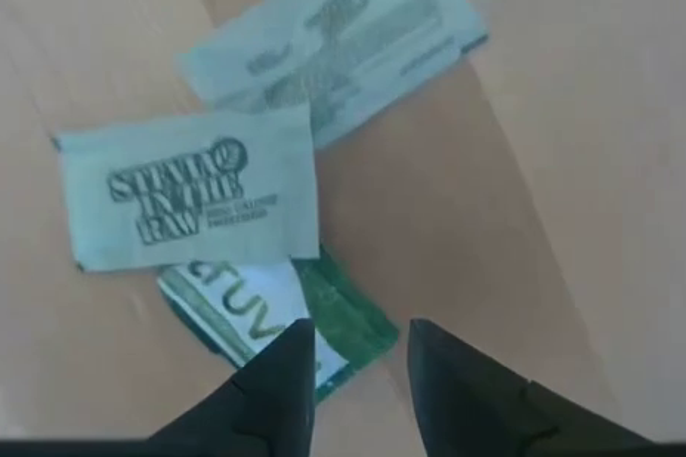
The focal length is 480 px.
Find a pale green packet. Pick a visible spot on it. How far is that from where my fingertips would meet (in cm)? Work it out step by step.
Where the fingertips would meet: pixel (359, 347), depth ≈ 10.9 cm
Pale green packet: pixel (237, 303), depth ≈ 11.5 cm
Ahead = object depth - fingertip depth = 11.5 - 10.9 = 0.6 cm
Right of the fingertips ≈ -2.9 cm
Down from the fingertips ≈ -0.9 cm
Total distance = √(ahead² + right² + down²) = √(0.6² + (-2.9)² + (-0.9)²) = 3.1 cm
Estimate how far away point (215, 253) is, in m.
0.114
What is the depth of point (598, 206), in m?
0.109
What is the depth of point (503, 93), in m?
0.106
